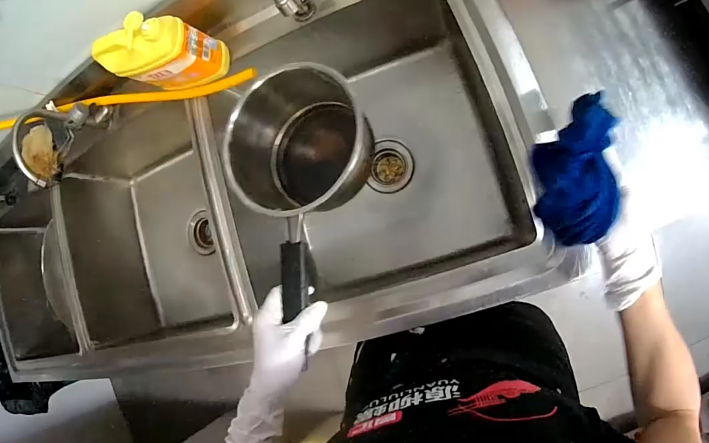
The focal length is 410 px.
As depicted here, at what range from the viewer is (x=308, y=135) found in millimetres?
566

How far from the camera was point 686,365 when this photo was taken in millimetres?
302

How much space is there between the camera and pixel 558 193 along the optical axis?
389 mm

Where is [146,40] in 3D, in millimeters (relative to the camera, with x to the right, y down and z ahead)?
(-298, -257, 493)

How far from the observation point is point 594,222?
0.359 m

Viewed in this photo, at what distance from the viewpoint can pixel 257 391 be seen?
404mm

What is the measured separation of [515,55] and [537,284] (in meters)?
0.333

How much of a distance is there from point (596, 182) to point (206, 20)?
0.662 meters

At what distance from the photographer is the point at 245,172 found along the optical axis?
22.40 inches

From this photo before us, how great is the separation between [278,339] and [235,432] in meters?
0.119

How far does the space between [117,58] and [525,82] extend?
611mm

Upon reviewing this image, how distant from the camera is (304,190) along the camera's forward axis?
566 millimetres

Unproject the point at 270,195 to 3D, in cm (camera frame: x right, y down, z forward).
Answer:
(-11.7, -3.5, 56.4)

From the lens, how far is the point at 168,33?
0.492 m

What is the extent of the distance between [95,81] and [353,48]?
1.832 ft

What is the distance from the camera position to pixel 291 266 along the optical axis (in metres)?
0.461

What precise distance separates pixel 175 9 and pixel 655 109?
81.3cm

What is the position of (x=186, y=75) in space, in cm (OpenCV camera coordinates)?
(-27.3, -23.7, 60.2)
